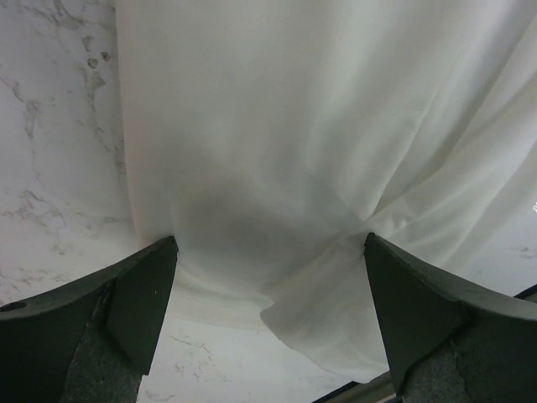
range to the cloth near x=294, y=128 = 13.1 cm
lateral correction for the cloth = right: 1.0 cm
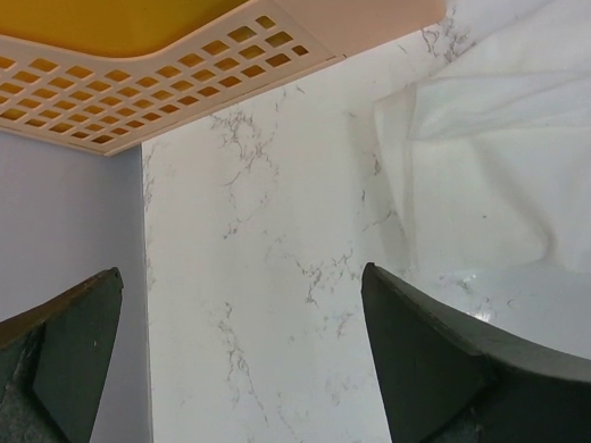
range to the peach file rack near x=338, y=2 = 24.1 cm
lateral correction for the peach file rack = right: 5.3 cm
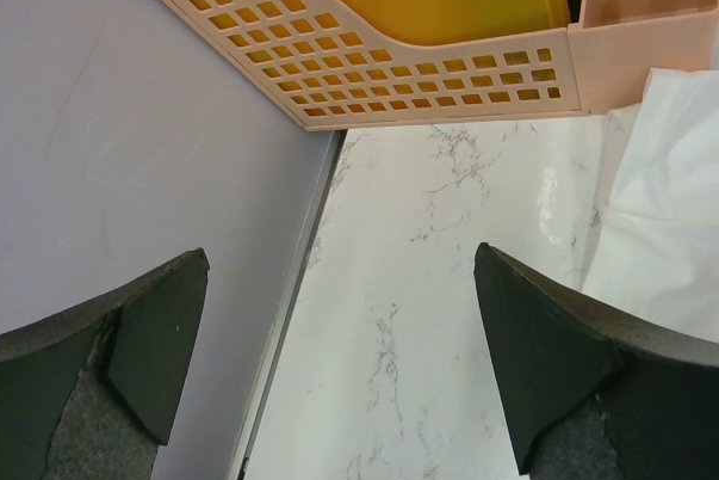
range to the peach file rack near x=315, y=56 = 35.1 cm
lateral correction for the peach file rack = left: 2.0 cm
